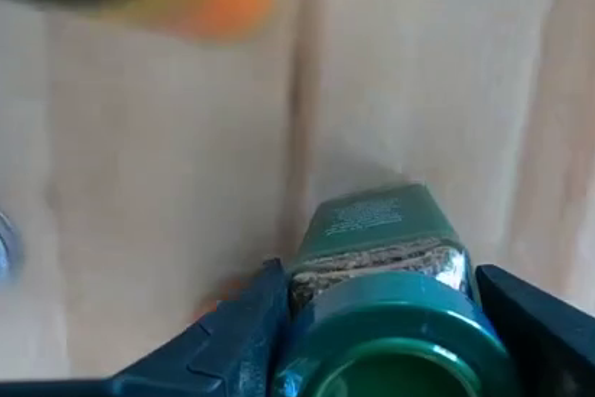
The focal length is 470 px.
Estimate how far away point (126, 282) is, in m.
0.191
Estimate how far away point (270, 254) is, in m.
0.187
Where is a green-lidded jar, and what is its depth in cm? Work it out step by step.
Location: (393, 374)
Opposite edges: (289, 323), (488, 323)
Apparent size = 488 - 289 = 199 px
Actual size ≈ 3.3 cm
Distance from the camera = focal length * actual size / apparent size = 470 * 3.3 / 199 = 7.8 cm
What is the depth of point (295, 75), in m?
0.167
